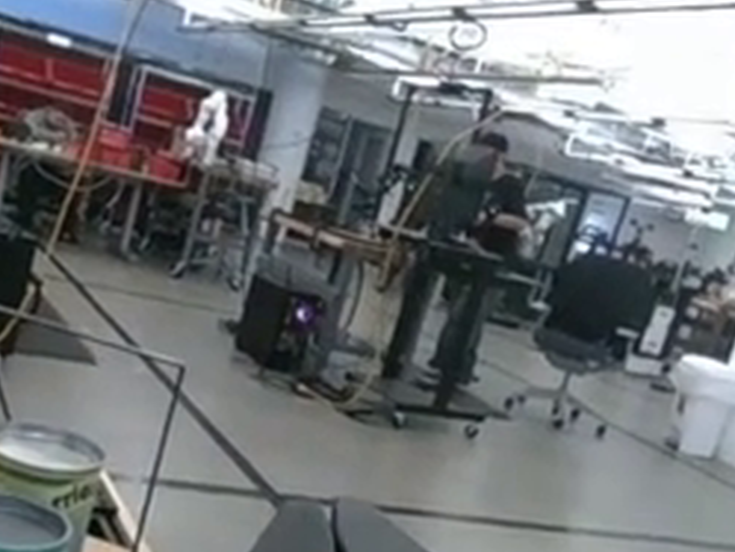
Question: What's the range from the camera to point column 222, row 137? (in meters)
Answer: Somewhere near 5.393 m.

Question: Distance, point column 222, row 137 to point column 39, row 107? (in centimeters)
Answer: I get 101.2 cm.

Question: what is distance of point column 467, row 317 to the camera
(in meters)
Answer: 4.914 m from the camera.

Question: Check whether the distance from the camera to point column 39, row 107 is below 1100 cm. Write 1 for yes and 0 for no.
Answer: 1

